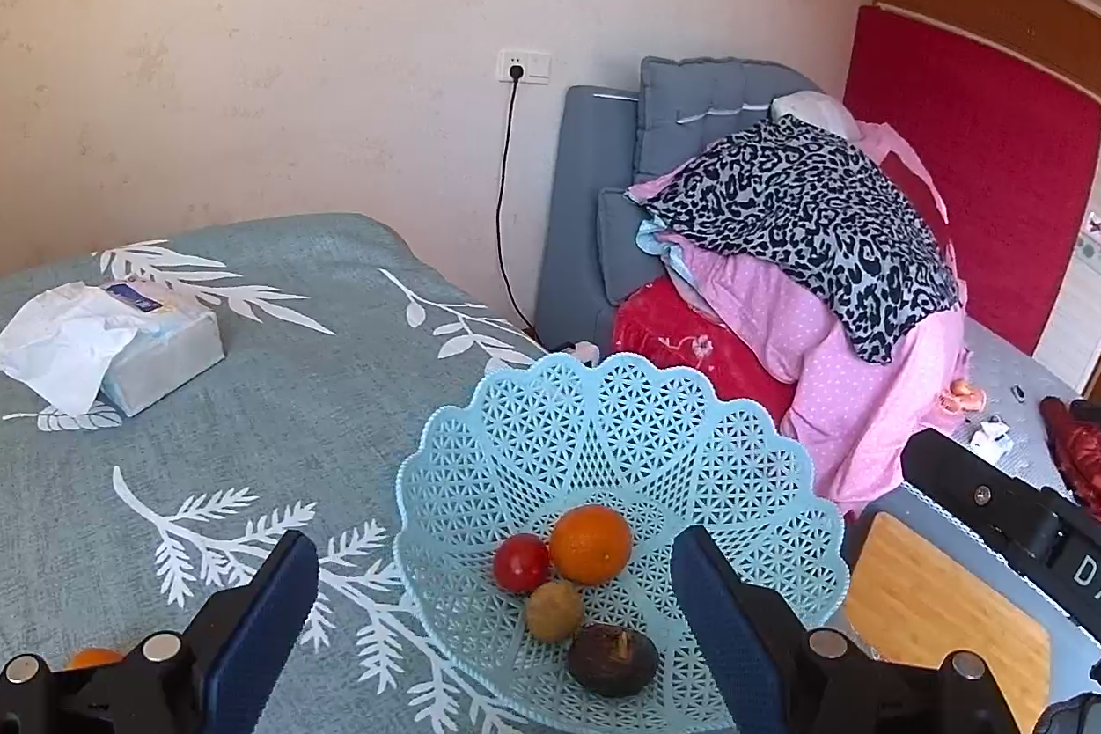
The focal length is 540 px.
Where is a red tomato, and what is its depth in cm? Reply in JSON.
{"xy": [522, 561], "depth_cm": 24.4}
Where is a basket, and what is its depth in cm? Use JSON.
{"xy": [546, 438], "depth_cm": 31.0}
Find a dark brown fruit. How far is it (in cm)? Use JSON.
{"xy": [614, 661], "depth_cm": 19.9}
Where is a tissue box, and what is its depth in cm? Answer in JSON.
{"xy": [165, 355], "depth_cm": 31.5}
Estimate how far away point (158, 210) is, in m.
0.89
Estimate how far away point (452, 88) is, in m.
1.17
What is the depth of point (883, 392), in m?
0.95
